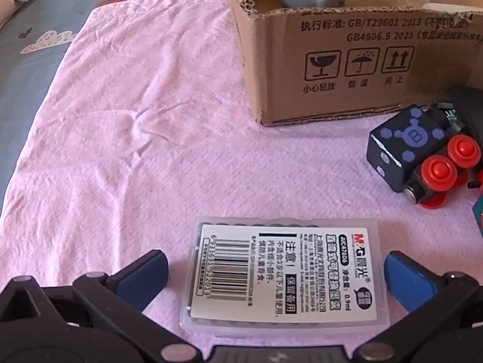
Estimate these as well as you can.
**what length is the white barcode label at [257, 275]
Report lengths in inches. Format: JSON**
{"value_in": 3.2}

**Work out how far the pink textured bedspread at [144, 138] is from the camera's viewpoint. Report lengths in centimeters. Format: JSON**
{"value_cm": 19.7}

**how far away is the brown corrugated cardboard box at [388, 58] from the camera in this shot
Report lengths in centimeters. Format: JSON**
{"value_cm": 17.9}

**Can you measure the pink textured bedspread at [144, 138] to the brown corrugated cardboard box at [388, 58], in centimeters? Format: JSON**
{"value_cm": 15.4}

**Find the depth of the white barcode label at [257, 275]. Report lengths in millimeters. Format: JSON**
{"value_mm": 146}

